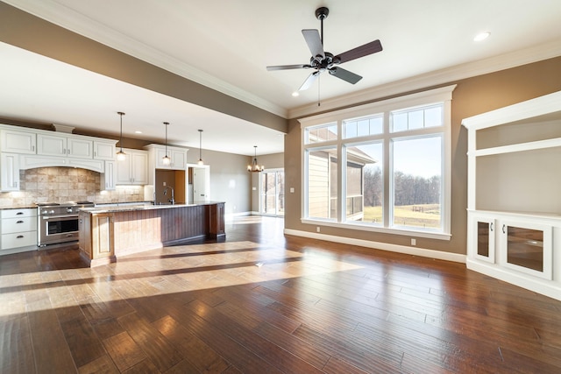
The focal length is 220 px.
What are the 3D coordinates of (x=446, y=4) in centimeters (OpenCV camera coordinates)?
(191, -209, 253)

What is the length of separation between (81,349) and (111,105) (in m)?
3.87

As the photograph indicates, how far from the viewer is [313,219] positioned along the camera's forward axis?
570cm

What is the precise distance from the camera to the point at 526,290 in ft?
9.39

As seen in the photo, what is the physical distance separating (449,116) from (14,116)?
8641mm

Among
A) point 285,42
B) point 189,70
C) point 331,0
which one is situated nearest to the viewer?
point 331,0

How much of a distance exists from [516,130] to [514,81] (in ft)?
2.79

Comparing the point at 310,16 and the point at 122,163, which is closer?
the point at 310,16

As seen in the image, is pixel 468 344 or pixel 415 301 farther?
pixel 415 301

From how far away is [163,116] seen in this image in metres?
4.69

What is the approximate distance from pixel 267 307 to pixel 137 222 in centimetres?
351

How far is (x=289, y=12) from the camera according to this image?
8.62ft

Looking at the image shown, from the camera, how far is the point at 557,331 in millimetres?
2055

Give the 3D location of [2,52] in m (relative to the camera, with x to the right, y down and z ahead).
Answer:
(-3.10, -1.50, 2.45)

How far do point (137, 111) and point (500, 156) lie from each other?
649cm

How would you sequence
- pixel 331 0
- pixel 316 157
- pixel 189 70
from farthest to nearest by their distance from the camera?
1. pixel 316 157
2. pixel 189 70
3. pixel 331 0

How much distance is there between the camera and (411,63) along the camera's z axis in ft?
12.3

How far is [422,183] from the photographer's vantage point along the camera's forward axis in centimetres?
431

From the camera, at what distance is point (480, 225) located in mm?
3469

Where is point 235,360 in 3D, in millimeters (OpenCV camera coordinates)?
(-351, 1350, 1712)

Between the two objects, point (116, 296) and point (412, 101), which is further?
point (412, 101)

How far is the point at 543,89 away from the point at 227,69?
4935mm

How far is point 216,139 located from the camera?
706 centimetres
